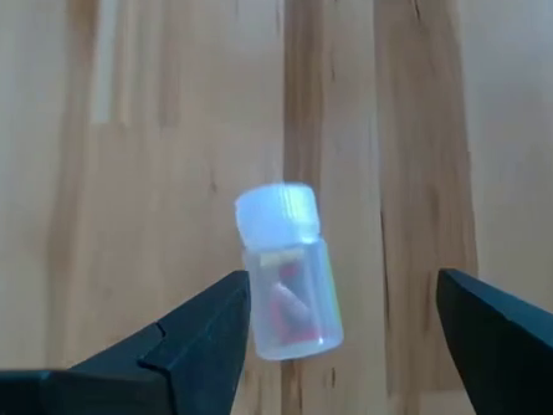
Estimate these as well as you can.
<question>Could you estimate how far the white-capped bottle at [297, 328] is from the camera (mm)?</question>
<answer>147</answer>
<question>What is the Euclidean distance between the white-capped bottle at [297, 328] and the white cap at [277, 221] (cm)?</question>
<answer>4.0</answer>
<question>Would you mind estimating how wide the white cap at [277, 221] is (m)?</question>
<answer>0.031</answer>
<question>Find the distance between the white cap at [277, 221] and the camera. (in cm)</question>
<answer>14.7</answer>
